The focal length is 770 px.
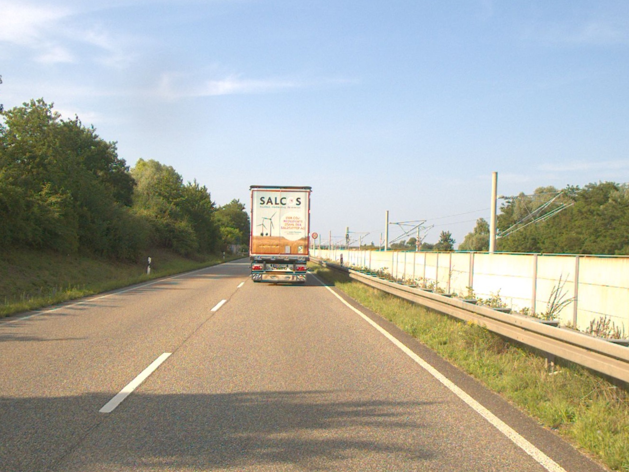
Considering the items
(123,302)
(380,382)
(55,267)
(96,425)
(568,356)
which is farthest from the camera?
(55,267)

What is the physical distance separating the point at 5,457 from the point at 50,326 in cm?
951

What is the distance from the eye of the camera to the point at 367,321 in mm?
16933

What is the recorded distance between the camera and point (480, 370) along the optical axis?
9.60 metres

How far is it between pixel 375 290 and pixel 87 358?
16118mm

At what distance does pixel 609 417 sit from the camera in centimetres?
690

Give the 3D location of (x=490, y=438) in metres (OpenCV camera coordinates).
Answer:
(1.49, 1.63, 6.50)

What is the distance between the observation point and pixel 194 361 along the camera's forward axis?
10625mm

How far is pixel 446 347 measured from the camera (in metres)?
11.7

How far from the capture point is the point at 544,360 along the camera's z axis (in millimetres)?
10154

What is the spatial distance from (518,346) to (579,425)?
4776 mm

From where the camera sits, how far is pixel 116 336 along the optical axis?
1345cm

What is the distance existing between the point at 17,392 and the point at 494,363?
18.9 feet

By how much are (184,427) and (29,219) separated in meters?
29.7

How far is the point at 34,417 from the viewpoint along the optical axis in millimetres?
6923

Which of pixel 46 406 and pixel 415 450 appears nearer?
pixel 415 450

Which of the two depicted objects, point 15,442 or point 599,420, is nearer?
point 15,442

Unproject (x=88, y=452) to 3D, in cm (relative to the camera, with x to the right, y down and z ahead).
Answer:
(-173, 158, 579)

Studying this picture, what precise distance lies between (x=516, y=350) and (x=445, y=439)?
5.19 metres

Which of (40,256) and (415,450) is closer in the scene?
(415,450)

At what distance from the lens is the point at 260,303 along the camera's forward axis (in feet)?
73.3

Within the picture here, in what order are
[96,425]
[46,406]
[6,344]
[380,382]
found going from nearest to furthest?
[96,425] → [46,406] → [380,382] → [6,344]

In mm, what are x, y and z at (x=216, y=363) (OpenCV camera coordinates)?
(-1328, 1641, 10290)
